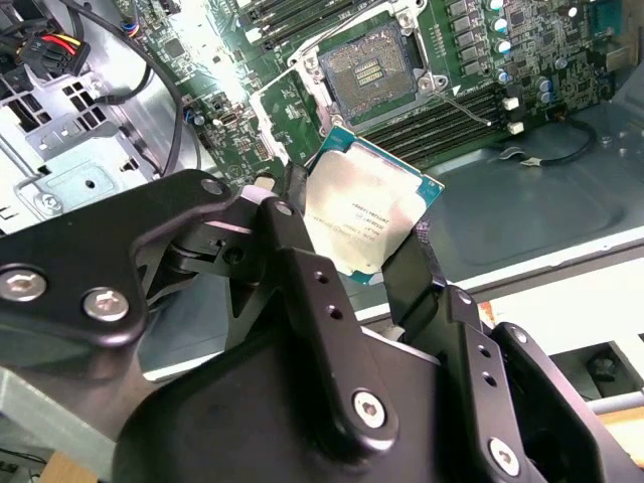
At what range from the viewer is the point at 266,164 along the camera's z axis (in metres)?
0.34

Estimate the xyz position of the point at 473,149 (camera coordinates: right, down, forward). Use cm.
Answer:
(12.3, -7.3, 32.0)

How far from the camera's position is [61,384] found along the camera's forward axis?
0.06 metres

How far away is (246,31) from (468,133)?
0.598 feet

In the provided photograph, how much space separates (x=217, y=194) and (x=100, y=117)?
0.27m

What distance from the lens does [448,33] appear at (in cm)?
27.3

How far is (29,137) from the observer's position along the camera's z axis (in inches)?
9.72

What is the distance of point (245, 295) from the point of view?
4.29 inches

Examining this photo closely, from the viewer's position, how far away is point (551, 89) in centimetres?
29.0

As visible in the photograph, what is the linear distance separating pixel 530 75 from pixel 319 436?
1.020 feet

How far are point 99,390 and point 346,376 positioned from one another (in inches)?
1.51

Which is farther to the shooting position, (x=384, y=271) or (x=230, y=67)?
(x=230, y=67)

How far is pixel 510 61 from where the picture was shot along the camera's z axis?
282mm

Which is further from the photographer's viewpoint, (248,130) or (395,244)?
(248,130)

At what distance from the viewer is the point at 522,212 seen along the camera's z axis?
0.24m

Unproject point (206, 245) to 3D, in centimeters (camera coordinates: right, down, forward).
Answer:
(-2.9, 0.1, 10.2)

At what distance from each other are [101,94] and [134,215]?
29.1 cm

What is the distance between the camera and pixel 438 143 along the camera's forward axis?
0.32m

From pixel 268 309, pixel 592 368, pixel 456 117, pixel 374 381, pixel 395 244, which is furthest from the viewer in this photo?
pixel 592 368

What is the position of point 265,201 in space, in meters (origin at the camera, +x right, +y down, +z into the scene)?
(-0.016, -0.011, 0.113)

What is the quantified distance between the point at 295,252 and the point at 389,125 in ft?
0.81

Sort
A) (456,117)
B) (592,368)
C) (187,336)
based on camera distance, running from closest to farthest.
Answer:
(187,336)
(456,117)
(592,368)

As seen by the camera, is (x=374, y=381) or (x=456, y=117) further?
(x=456, y=117)
